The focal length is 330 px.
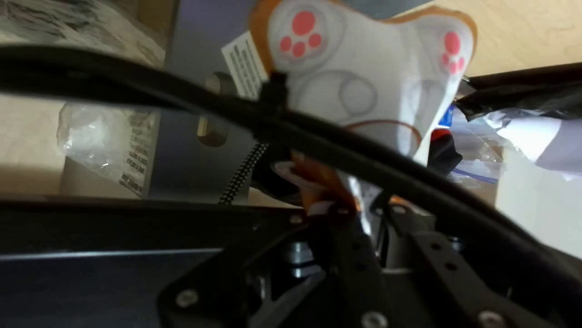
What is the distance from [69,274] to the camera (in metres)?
0.107

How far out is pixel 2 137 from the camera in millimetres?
368

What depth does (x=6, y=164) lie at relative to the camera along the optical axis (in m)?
0.371

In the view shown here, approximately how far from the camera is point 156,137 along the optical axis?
0.204 metres

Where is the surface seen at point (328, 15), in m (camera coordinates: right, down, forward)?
(0.012, -0.051, 0.113)

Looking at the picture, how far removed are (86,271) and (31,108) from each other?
0.367 m

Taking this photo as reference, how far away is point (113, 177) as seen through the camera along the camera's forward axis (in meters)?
0.392

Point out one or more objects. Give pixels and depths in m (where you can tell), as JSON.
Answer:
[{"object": "white tag", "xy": [245, 66]}, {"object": "yellow toy", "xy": [359, 86], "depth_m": 0.116}]

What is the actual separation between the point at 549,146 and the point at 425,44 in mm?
425

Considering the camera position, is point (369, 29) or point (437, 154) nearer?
point (369, 29)

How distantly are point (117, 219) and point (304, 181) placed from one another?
0.233 ft

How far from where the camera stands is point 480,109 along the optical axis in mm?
408

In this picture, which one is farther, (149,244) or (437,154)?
(437,154)

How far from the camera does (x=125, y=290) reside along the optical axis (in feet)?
0.395

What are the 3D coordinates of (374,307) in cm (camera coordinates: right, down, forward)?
(1.8, 3.1, 7.2)

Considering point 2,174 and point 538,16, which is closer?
point 538,16

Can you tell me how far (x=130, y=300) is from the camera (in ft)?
0.404

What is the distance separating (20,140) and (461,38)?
44.9 cm
